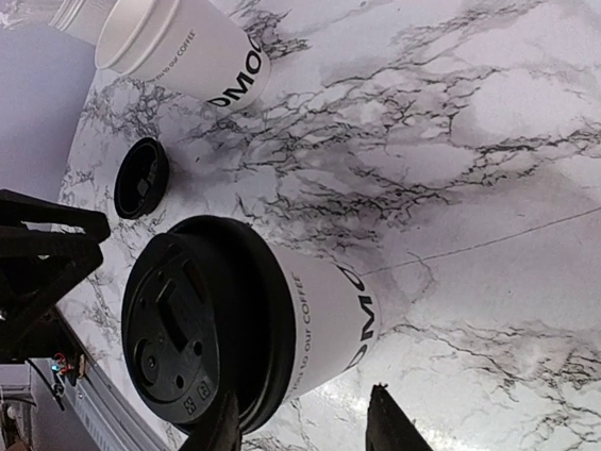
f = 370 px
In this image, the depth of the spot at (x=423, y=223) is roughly 197 mm.
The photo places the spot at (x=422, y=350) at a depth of 185 mm.
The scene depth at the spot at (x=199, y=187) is 322 mm.
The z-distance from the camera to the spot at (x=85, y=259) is 159 mm.
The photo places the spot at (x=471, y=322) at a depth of 173 mm.
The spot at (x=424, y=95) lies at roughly 208 mm from the camera.
